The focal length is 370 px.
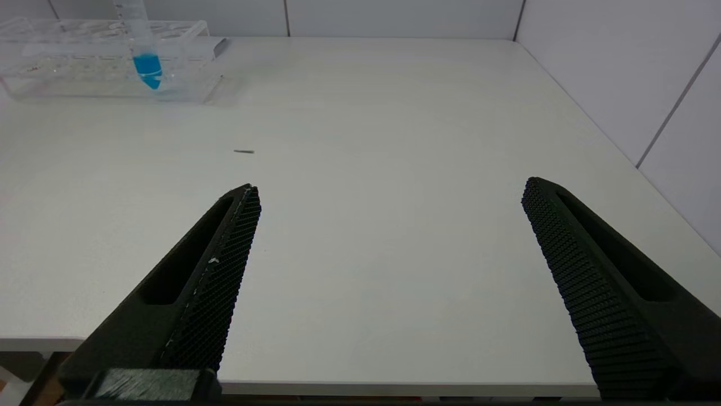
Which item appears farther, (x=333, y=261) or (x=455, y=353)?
(x=333, y=261)

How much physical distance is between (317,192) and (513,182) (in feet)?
0.643

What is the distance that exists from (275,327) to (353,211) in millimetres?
126

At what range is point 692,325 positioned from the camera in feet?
0.220

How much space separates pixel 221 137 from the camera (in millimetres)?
430

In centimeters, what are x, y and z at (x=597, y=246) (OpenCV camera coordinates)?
(5.6, 0.9, 8.7)

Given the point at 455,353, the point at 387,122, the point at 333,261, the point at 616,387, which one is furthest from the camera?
the point at 387,122

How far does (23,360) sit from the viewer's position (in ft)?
0.897

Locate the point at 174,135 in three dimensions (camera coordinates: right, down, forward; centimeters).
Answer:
(-22.4, -8.6, 43.4)

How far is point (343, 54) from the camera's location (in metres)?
0.622

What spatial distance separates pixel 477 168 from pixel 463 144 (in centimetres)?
4.8

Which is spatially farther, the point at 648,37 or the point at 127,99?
the point at 127,99

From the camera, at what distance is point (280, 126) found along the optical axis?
44.9 centimetres

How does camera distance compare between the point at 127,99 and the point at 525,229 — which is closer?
the point at 525,229

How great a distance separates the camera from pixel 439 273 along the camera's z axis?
0.285 meters

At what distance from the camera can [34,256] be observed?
0.296 meters

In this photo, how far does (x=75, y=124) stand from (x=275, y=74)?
26.9 centimetres

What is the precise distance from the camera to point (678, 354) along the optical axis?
6.1 centimetres

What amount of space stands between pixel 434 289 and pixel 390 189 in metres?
0.119

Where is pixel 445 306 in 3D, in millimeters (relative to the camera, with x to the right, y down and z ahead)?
(59, 71, 265)

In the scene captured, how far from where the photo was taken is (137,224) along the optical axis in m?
0.324

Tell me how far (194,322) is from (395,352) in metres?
0.189

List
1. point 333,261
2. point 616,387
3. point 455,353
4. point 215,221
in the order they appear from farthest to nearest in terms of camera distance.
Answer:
point 333,261, point 455,353, point 215,221, point 616,387
